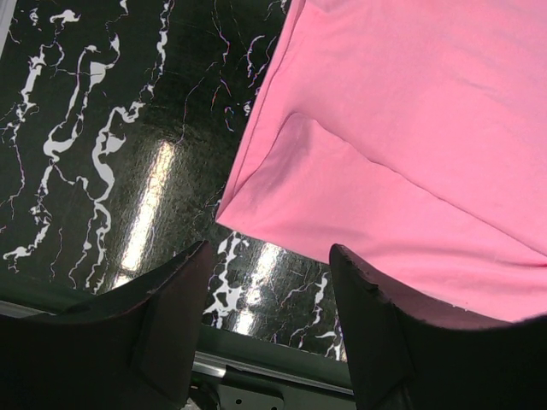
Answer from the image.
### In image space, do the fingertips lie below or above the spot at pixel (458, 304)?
The fingertips appear above the spot at pixel (458, 304) in the photo.

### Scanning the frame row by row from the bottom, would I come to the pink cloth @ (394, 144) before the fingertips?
No.

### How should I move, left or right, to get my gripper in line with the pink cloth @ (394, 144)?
Pretty sure it's right.

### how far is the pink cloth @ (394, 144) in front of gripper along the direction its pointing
0.188 meters forward.

